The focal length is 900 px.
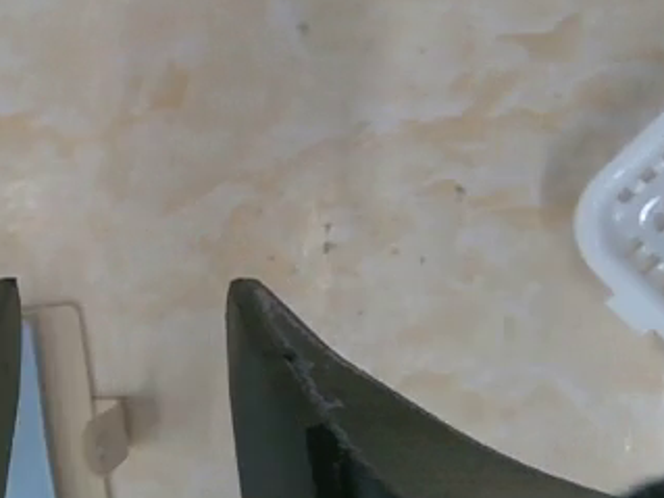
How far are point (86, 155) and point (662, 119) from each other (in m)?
0.212

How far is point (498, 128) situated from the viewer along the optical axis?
0.336 metres

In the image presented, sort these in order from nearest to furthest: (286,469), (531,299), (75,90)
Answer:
(286,469)
(531,299)
(75,90)

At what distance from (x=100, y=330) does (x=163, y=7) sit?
13.6 cm

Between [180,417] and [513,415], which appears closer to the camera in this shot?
[513,415]

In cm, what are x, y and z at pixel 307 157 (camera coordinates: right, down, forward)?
(-1.1, -3.5, 34.8)

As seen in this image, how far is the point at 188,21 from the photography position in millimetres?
352

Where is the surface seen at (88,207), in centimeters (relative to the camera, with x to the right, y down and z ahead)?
(-10.2, -1.7, 36.6)

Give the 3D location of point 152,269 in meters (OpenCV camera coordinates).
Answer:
(-0.073, 0.009, 0.363)

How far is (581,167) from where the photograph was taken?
33.2 cm

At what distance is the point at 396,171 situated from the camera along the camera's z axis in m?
0.343

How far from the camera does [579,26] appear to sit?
32.8 cm

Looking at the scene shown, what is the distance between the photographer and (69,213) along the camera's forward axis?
36.7cm

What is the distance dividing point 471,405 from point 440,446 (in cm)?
26.5

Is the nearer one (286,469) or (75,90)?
(286,469)

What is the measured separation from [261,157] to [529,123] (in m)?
0.098

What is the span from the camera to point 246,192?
1.159 feet

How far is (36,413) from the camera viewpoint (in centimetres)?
36.9

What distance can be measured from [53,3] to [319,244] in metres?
0.151

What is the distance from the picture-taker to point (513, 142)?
13.19 inches

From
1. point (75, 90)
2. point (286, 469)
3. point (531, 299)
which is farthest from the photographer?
point (75, 90)

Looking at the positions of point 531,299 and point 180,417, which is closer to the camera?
point 531,299
